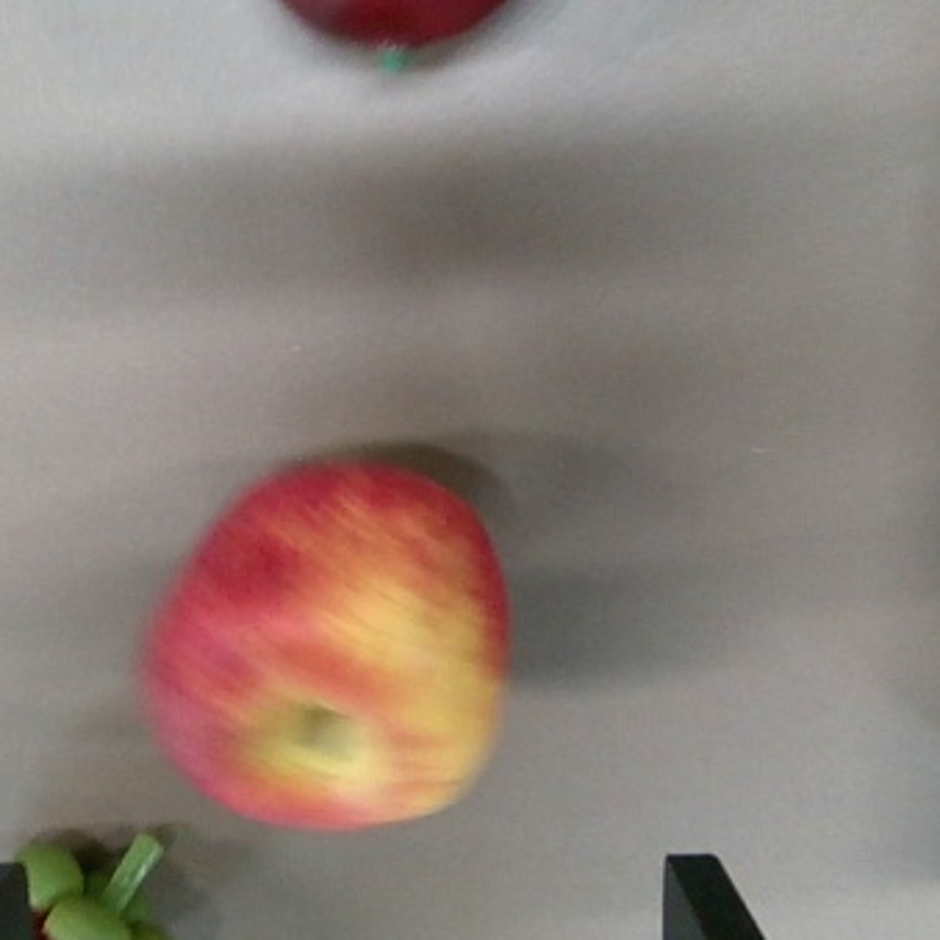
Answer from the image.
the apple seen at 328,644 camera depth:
19.2 cm
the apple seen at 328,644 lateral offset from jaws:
left 0.6 cm
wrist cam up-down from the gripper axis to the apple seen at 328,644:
up 3.0 cm
